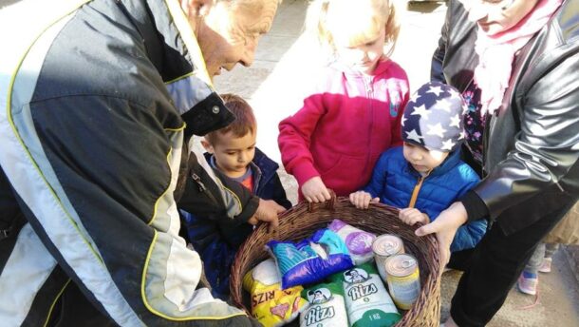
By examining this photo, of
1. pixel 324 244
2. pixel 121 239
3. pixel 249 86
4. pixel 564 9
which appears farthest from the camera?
pixel 249 86

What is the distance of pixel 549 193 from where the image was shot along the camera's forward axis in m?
1.59

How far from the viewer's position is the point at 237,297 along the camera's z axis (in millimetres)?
1519

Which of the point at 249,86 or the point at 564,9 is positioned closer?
the point at 564,9

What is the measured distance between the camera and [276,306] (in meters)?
1.61

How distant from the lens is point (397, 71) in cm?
206

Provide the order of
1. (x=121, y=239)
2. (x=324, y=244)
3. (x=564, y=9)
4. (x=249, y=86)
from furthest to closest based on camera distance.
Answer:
(x=249, y=86)
(x=324, y=244)
(x=564, y=9)
(x=121, y=239)

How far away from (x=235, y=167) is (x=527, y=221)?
112 centimetres

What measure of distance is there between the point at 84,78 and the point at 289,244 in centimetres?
110

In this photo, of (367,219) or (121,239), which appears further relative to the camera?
(367,219)

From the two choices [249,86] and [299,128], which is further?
[249,86]

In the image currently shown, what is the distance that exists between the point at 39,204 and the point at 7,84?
22cm

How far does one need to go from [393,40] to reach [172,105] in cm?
133

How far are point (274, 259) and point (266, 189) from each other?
44 centimetres

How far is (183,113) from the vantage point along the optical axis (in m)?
1.12

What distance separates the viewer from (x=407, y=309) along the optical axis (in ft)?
5.23

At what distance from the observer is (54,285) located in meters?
1.06

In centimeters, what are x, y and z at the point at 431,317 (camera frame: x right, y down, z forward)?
(44, 47, 149)

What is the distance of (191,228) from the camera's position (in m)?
1.91

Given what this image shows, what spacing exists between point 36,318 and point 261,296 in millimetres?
753

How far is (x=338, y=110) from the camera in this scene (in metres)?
2.01

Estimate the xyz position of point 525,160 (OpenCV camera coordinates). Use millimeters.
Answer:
(730, -10, 1497)

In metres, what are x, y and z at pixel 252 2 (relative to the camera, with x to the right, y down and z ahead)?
(-0.08, -0.35, 1.05)
